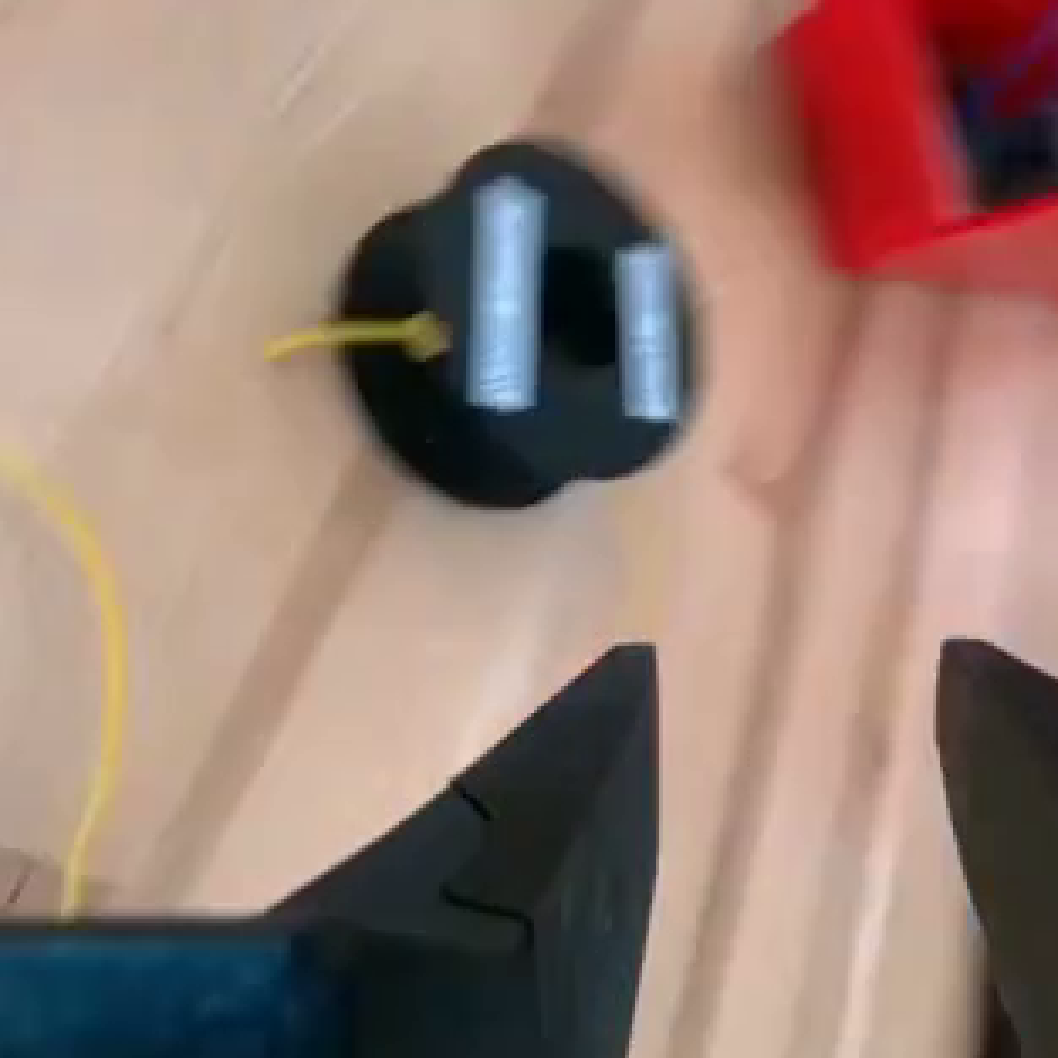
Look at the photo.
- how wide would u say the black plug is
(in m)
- I'd say 0.071 m.
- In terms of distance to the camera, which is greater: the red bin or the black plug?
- The red bin, it's more distant.
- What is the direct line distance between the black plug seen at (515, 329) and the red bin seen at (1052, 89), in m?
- I get 0.276 m.
